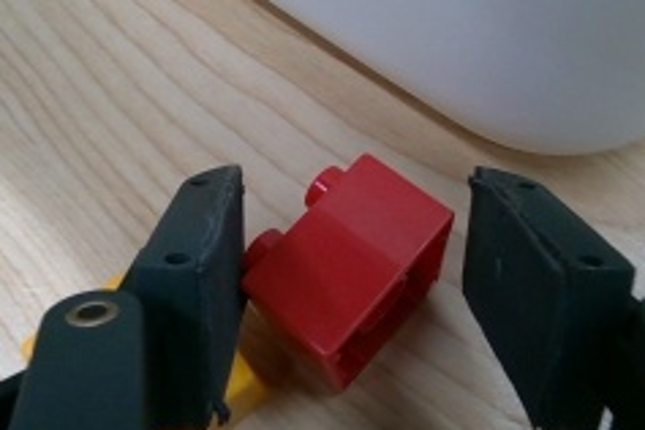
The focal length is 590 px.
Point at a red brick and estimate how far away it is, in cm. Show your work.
Location: (352, 270)
Edge pixels: (282, 334), (421, 188)
Size in the image = sqrt((421 - 282)^2 + (334 - 188)^2) = 202 px
Physical size: about 3.1 cm
Distance from the camera = focal length * physical size / size in the image = 590 * 3.1 / 202 = 9.1 cm
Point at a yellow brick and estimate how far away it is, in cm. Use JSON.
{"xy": [240, 395], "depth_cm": 9.8}
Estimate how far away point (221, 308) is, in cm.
8.0
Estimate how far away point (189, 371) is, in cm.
7.4
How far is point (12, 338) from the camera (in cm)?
12.8
